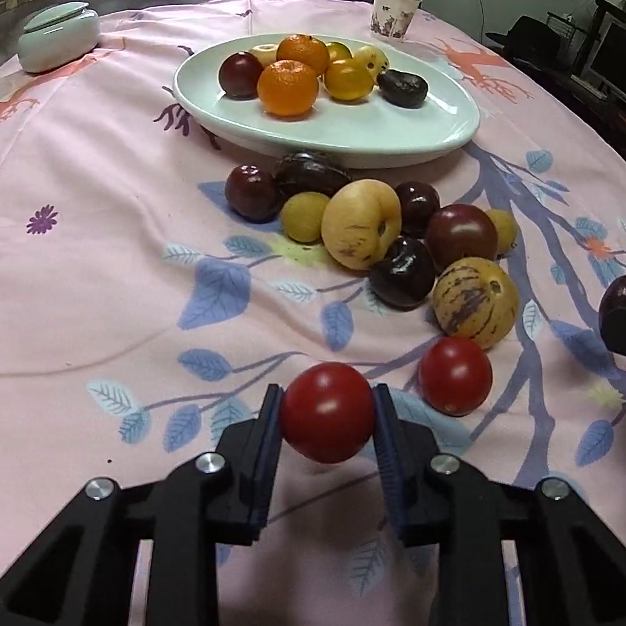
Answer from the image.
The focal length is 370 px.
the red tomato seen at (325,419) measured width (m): 0.028
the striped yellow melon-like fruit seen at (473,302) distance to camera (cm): 14.9
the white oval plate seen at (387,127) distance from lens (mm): 274
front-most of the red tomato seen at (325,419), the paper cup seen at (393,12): red tomato
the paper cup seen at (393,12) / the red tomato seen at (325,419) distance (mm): 560
